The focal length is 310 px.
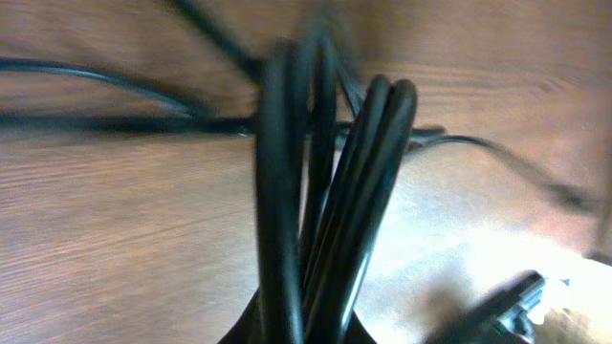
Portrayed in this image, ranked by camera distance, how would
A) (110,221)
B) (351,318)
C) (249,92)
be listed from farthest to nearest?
(249,92), (110,221), (351,318)

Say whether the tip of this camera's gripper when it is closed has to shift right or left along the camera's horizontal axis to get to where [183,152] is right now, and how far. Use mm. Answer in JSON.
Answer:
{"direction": "left", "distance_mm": 78}

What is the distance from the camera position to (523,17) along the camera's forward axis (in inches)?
14.67

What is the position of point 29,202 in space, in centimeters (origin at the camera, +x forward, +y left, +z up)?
(16.1, 14.6, -1.5)

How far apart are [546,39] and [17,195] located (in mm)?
568

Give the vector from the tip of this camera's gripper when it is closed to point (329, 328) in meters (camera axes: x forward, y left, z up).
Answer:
(-0.036, -0.005, 0.004)

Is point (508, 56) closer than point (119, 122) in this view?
No

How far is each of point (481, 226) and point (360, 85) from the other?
29.0 cm

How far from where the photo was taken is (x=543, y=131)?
462 millimetres

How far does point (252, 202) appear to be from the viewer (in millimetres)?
230

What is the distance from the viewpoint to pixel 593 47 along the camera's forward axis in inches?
19.49

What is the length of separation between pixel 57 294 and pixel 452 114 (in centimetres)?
36.6

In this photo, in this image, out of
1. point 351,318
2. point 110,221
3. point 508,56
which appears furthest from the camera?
point 508,56

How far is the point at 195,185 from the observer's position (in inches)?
8.09

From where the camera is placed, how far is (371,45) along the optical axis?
259 mm

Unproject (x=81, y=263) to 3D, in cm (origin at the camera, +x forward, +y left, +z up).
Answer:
(17.9, 13.1, -5.3)

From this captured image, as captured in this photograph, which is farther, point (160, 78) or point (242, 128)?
point (242, 128)

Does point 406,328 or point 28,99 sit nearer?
point 28,99

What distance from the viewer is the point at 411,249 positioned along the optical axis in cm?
34.5

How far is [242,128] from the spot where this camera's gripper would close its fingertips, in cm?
14.2

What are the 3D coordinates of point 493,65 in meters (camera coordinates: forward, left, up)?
(0.360, -0.219, 0.125)

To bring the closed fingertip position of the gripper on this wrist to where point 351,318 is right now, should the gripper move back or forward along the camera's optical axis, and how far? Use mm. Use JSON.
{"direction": "back", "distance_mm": 32}

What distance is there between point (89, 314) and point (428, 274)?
1.113 ft

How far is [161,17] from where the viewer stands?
0.176 meters

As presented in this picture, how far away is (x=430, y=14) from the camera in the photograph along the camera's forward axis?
0.289 meters

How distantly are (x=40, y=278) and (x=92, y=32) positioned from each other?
0.137m

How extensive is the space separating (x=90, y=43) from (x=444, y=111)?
1.009 feet
